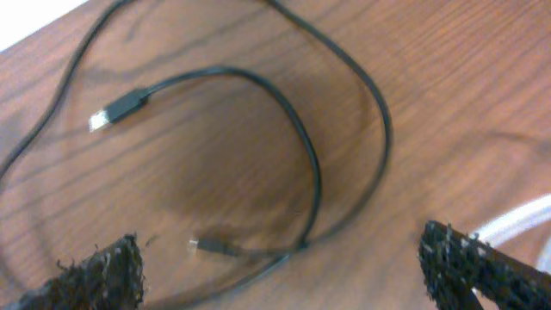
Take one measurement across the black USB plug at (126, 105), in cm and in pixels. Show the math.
Actual size ≈ 4.9 cm
Edge pixels: (90, 127), (148, 92)
Apparent size = √((148 − 90)² + (127 − 92)²) = 68 px
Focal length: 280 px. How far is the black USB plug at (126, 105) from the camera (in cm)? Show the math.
Distance from the camera = focal length × actual size / apparent size = 280 × 4.9 / 68 = 20.2 cm
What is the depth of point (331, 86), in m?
0.201
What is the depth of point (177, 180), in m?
0.188
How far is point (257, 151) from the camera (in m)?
0.190
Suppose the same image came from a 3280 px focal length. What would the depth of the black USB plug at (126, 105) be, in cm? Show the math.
Distance from the camera = focal length × actual size / apparent size = 3280 × 4.9 / 68 = 236.4 cm
